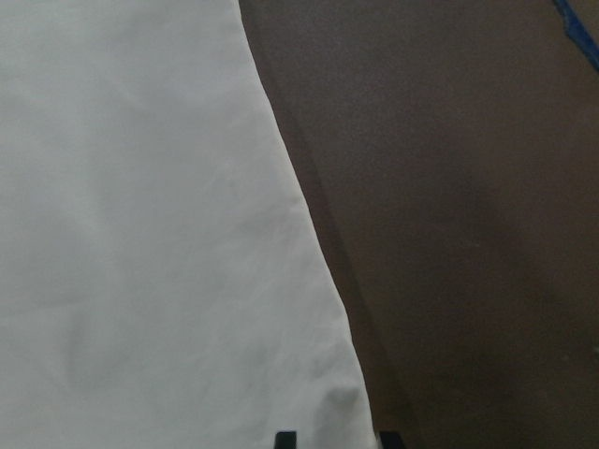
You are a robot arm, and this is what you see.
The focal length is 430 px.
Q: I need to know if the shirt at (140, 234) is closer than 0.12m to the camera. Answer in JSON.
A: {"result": false}
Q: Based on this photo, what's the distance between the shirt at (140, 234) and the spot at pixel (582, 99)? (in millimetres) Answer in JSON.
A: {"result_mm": 213}
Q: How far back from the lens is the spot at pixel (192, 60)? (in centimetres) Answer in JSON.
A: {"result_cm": 23.2}
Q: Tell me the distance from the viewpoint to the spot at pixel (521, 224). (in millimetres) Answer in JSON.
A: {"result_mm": 183}
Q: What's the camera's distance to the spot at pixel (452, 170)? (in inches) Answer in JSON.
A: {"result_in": 7.7}
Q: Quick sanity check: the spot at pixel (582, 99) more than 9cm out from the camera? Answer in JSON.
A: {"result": true}
